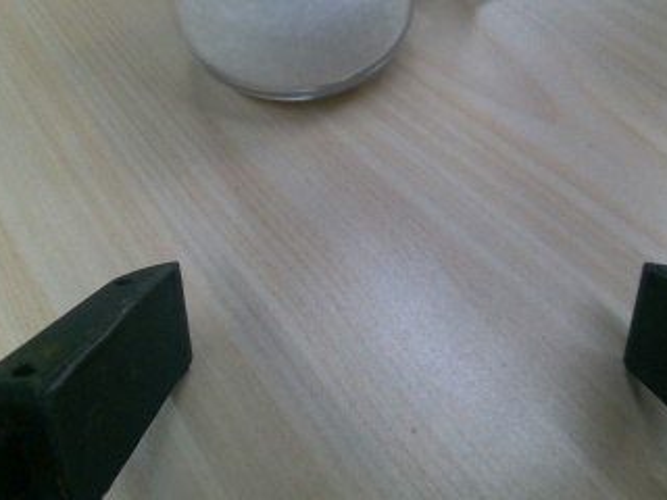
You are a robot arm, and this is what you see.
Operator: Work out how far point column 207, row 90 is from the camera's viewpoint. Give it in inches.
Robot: Maybe 6.1 in.
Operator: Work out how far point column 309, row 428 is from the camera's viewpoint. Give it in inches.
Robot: Maybe 4.2 in.
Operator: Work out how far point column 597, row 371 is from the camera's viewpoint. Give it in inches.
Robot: Maybe 4.2 in.
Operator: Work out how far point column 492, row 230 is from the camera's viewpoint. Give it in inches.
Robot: Maybe 4.9 in.
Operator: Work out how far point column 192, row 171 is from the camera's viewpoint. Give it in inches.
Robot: Maybe 5.5 in.
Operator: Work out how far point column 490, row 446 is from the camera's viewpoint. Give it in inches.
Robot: Maybe 4.0 in.
